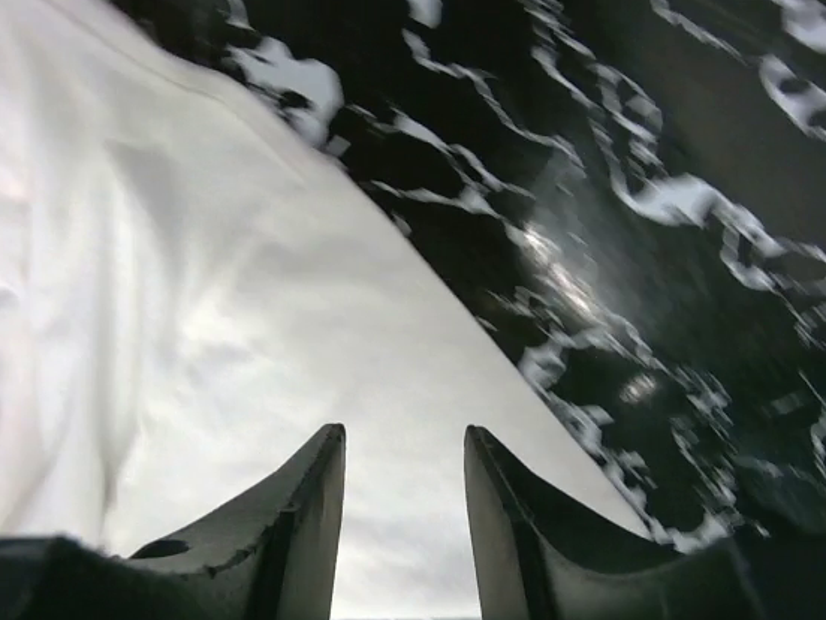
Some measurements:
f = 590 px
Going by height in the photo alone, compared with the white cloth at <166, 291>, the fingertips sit lower.
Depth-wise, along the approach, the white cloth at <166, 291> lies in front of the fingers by 9 cm.
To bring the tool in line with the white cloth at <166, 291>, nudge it left.
